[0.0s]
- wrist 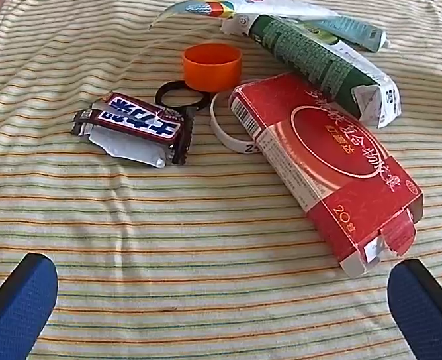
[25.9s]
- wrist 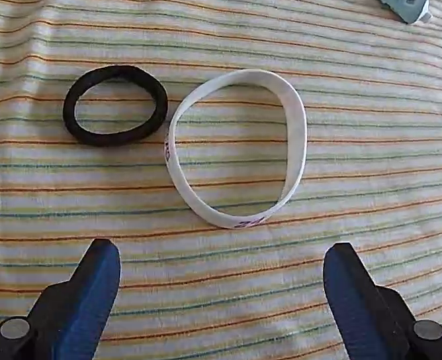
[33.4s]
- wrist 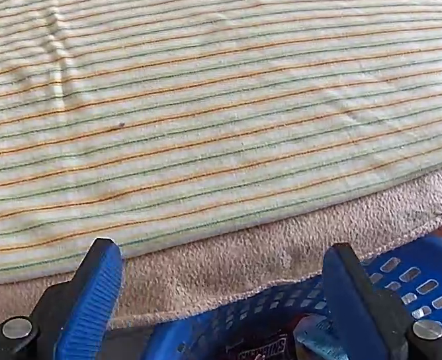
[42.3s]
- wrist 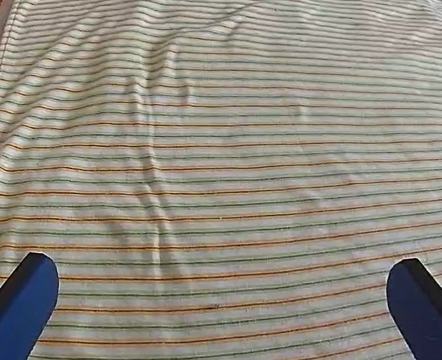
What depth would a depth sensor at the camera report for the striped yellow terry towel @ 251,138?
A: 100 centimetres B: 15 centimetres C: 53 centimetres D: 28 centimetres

D

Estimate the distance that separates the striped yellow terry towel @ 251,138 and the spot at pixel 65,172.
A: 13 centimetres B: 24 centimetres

A

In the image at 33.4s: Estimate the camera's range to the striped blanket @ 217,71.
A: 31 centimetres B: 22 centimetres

B

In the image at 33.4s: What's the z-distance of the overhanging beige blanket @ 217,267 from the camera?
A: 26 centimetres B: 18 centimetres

B

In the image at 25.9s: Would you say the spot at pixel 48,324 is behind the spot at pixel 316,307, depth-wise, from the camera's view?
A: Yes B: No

B

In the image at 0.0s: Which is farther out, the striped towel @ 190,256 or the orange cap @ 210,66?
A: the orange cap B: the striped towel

A

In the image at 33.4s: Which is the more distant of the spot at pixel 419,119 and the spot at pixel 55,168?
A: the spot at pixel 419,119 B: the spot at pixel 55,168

A

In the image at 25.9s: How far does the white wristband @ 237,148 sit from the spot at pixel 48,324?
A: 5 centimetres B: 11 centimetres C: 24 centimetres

B

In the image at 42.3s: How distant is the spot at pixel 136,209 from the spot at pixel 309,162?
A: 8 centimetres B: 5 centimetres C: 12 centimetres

C

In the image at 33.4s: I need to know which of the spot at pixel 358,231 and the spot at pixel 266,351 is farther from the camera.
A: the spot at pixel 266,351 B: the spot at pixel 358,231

A

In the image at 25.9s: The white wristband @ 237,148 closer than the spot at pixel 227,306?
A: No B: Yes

A

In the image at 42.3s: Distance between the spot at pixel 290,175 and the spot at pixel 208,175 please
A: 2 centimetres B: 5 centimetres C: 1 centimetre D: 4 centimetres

B

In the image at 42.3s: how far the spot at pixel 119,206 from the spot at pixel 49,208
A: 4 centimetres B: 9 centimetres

A

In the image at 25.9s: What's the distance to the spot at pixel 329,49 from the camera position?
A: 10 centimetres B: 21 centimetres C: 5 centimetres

B

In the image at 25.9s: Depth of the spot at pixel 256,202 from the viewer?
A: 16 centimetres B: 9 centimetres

A

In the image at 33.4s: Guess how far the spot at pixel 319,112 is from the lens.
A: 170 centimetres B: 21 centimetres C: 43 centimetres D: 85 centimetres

B

